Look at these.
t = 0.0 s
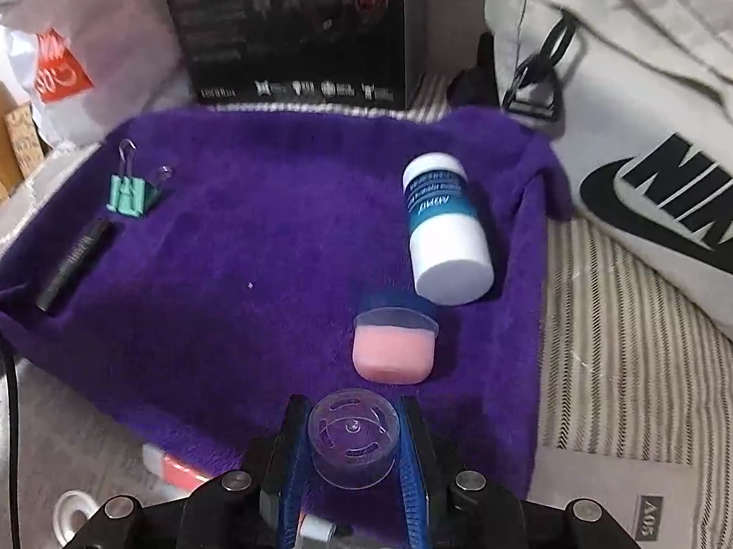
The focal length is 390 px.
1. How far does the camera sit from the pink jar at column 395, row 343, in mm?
154 mm
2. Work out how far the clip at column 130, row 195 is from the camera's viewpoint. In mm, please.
237 mm
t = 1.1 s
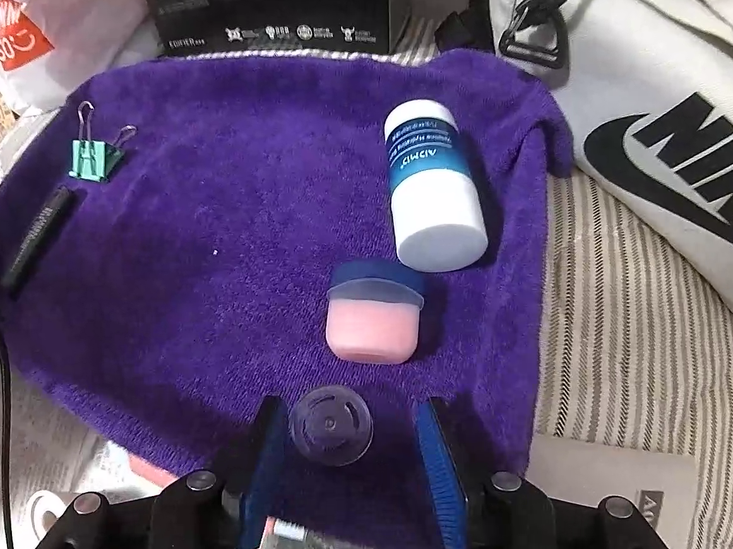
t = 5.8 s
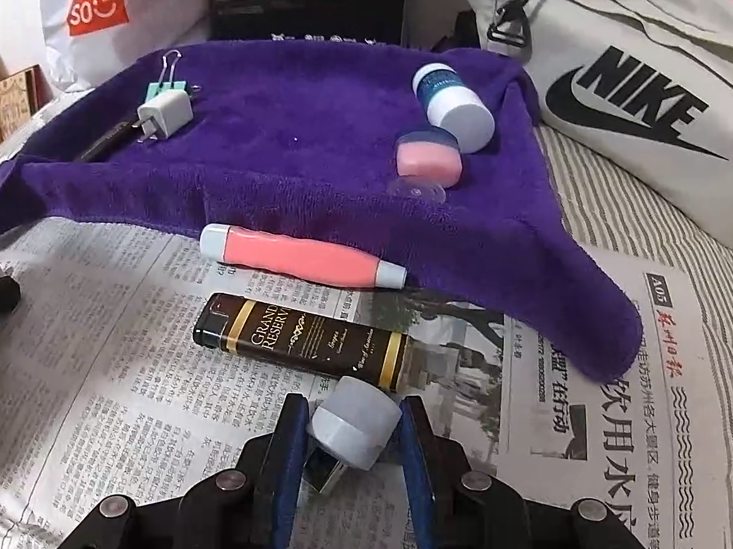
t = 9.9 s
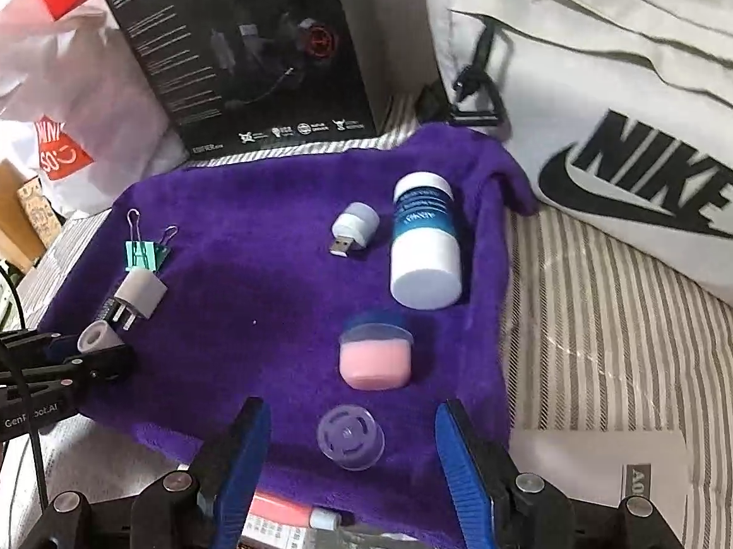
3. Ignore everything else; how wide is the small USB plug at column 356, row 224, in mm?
24 mm
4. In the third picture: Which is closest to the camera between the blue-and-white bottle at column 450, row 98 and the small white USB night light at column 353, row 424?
The small white USB night light
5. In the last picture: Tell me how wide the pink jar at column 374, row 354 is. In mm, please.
35 mm
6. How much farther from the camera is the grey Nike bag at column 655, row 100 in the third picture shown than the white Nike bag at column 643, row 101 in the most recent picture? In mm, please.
51 mm
